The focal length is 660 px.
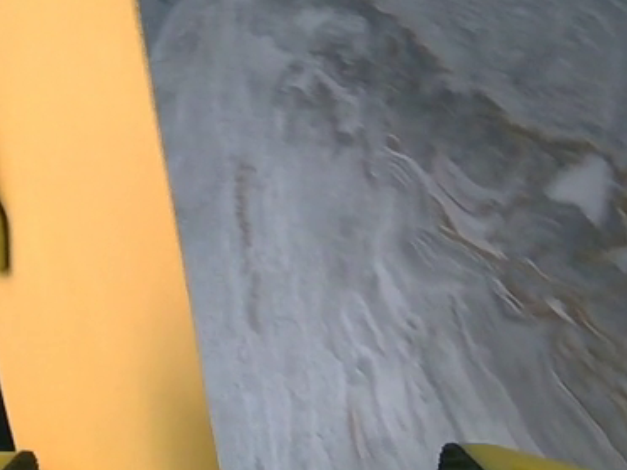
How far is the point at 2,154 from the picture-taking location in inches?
5.04

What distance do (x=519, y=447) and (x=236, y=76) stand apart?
0.325 meters

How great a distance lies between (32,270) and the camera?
4.98 inches

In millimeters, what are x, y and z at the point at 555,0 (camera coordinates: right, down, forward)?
(84, -82, 241)

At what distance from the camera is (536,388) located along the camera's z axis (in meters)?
0.194

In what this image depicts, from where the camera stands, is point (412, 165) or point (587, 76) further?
point (412, 165)

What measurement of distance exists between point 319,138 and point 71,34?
0.239 metres

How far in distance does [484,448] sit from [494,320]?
0.414ft

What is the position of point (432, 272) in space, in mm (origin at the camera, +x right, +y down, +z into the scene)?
(41, 13, 241)

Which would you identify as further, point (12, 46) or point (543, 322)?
point (543, 322)

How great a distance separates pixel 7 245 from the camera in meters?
0.135

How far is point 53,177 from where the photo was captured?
0.112 meters

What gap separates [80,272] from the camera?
0.111 meters

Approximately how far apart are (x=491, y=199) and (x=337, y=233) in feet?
0.261

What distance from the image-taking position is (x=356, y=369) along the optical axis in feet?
0.832

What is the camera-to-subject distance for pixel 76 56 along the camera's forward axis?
0.099 meters

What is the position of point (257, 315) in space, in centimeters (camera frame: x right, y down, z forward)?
(-2.8, 3.9, 32.0)

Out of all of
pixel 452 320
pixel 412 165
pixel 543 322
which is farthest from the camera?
pixel 412 165

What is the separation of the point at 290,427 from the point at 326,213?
9.6 cm

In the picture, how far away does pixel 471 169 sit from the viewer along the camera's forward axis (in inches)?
9.62

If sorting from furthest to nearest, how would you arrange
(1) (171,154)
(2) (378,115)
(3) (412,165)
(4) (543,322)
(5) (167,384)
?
(1) (171,154)
(2) (378,115)
(3) (412,165)
(4) (543,322)
(5) (167,384)
